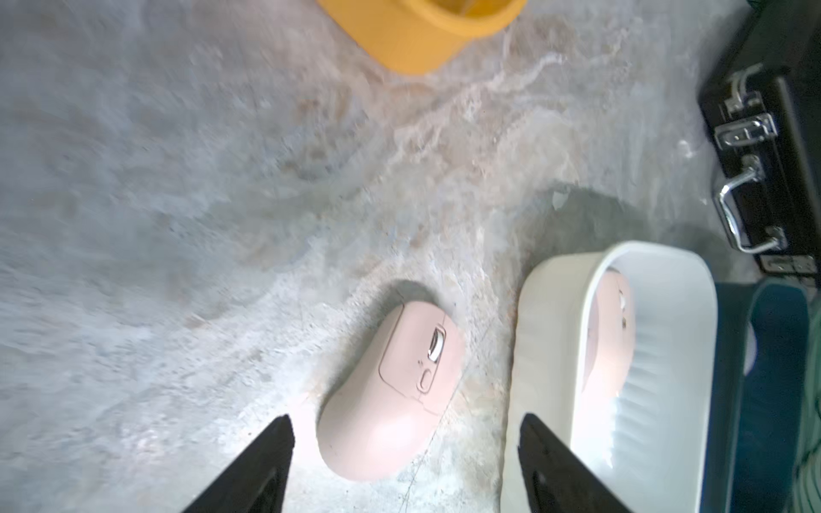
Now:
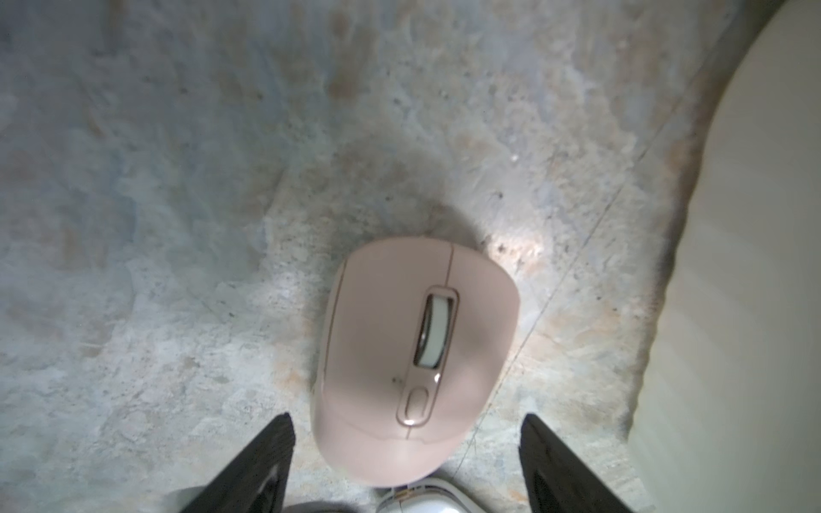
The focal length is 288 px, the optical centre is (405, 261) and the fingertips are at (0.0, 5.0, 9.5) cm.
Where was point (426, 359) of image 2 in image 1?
[432, 357]
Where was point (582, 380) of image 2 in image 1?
[477, 438]
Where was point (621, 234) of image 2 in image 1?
[494, 339]
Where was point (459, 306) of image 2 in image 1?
[445, 338]
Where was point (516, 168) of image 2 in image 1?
[461, 295]
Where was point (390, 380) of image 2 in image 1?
[416, 361]
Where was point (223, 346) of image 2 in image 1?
[289, 347]
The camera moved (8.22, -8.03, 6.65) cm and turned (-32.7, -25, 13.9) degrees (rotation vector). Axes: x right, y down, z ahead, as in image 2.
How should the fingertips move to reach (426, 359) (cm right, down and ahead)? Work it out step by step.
In image 1: (432, 357)
Lens distortion: small
Without the rotation = (432, 357) rotated by (32.7, 25, -13.9) degrees = (580, 160)
Disparity in y = 160 − 359 = -199 px
Pixels from centre = 160 − 261 = -101 px
Depth = (focal length × move down − pixels from centre × move ahead) / disparity = (288 × (-8.03) − (-101) × 6.65) / (-199) = (-2312.64 − (-671.65)) / (-199) = -1640.99 / (-199) = 8.2 cm
Right of the camera ≈ 0.6 cm
Down from the camera ≈ 2.6 cm
Offset = (right, down, depth) − fingertips = (0.6, 2.6, 8.2) − (0.0, 5.0, 9.5) = (0.6, -2.4, -1.3) cm
If I closed now, would that point be between the fingertips? no
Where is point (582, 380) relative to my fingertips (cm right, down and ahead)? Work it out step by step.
In image 1: (477, 438)
Lens distortion: small
Without the rotation = (477, 438) rotated by (32.7, 25, -13.9) degrees = (641, 233)
Disparity in y = 233 − 380 = -147 px
Pixels from centre = 233 − 261 = -28 px
Depth = (focal length × move down − pixels from centre × move ahead) / disparity = (288 × (-8.03) − (-28) × 6.65) / (-147) = (-2312.64 − (-186.2)) / (-147) = -2126.44 / (-147) = 14.5 cm
Right of the camera ≈ 9.0 cm
Down from the camera ≈ 5.6 cm
Offset = (right, down, depth) − fingertips = (9.0, 5.6, 14.5) − (0.0, 5.0, 9.5) = (9.0, 0.6, 5.0) cm
If I closed now, would that point be between the fingertips? no
